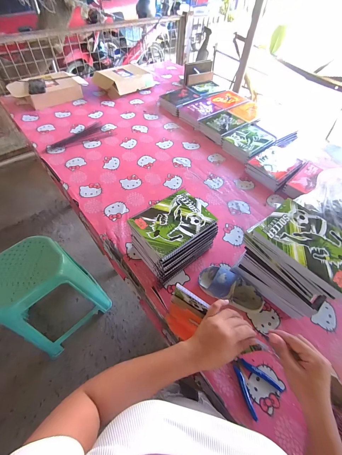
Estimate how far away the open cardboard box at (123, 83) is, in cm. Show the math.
Endpoints: (97, 86), (152, 74)
True size ≈ 34.1 cm
Size in pixels = √((152 - 97)² + (86 - 74)²) = 56 px
Focal length ≈ 210 px
Distance from the camera = focal length × true size / size in pixels = 210 × 34.1 / 56 = 127.9 cm
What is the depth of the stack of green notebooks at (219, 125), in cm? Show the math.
Endpoints: (198, 129), (246, 121)
True size ≈ 24.8 cm
Size in pixels = √((246 - 198)² + (129 - 121)²) = 49 px
Distance from the camera = focal length × true size / size in pixels = 210 × 24.8 / 49 = 106.3 cm
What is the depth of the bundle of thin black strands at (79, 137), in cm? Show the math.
Endpoints: (45, 149), (113, 131)
True size ≈ 32.7 cm
Size in pixels = √((113 - 45)² + (149 - 131)²) = 70 px
Distance from the camera = focal length × true size / size in pixels = 210 × 32.7 / 70 = 98.1 cm
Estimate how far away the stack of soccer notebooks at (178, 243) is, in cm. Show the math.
Endpoints: (141, 259), (206, 208)
True size ≈ 24.2 cm
Size in pixels = √((206 - 141)² + (259 - 208)²) = 83 px
Distance from the camera = focal length × true size / size in pixels = 210 × 24.2 / 83 = 61.2 cm
